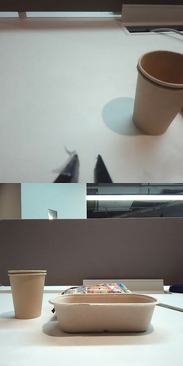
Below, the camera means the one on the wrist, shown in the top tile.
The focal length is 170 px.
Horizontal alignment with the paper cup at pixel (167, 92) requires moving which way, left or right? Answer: right
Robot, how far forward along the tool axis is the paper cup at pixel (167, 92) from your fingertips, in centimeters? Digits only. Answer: 9.3
